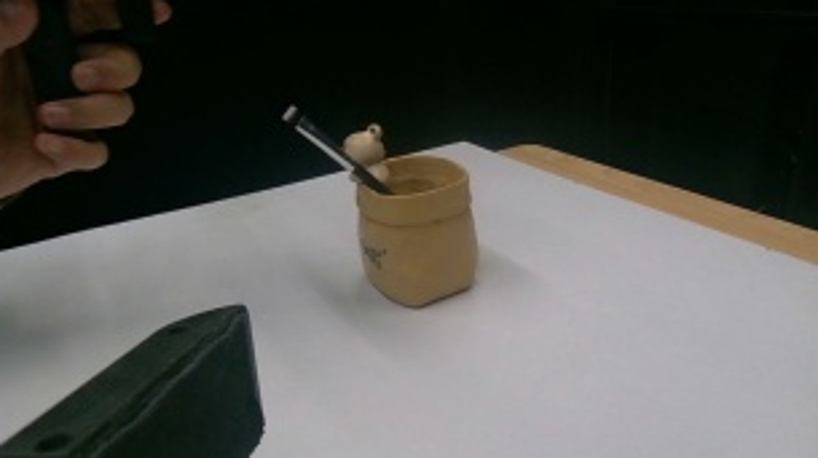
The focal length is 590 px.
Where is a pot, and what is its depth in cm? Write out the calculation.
Pixel: (417, 231)
Edges: (359, 238), (474, 222)
Span in pixels = √((474 - 359)² + (238 - 222)²) = 116 px
Actual span ≈ 7.3 cm
Distance = focal length × actual span / span in pixels = 590 × 7.3 / 116 = 37.1 cm
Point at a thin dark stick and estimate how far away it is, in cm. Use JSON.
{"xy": [336, 148], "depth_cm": 34.5}
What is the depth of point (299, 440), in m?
0.27
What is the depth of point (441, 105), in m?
1.22
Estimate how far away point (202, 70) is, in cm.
91.4
